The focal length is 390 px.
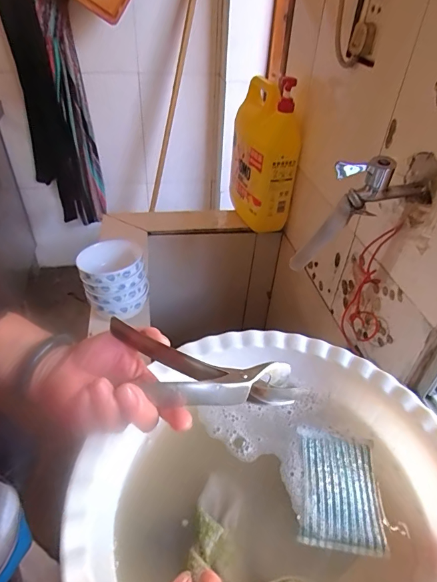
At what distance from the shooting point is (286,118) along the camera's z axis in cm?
77.4

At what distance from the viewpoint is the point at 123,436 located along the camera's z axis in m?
0.41

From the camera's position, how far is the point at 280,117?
0.78m

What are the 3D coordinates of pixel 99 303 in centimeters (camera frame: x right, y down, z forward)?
(-19.5, 2.0, 63.6)

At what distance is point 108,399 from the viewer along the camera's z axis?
0.27 meters

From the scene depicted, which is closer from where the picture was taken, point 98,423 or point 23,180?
point 98,423

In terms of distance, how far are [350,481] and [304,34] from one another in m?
0.85

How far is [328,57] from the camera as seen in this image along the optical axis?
2.522 ft

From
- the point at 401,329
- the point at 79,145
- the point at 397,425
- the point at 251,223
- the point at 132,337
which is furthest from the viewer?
the point at 79,145

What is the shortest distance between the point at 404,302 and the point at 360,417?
177 millimetres

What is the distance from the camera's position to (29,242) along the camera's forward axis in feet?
6.05

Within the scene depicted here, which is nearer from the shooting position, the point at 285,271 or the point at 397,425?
the point at 397,425

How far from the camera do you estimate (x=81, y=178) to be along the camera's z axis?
5.404 ft

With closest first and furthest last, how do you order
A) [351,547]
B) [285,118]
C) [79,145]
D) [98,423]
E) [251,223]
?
[98,423], [351,547], [285,118], [251,223], [79,145]

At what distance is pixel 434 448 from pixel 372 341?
0.23 metres

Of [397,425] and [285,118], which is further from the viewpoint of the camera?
[285,118]

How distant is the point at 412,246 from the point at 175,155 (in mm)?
1464

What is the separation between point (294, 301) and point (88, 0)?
1171mm

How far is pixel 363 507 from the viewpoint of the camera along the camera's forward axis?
403mm

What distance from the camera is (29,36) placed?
1.35 metres

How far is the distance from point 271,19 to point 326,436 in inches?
52.39

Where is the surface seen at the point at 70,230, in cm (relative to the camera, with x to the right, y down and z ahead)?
(-67.8, -27.6, 177.2)

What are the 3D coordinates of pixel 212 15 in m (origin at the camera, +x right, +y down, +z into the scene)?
(-0.022, -0.949, 1.334)
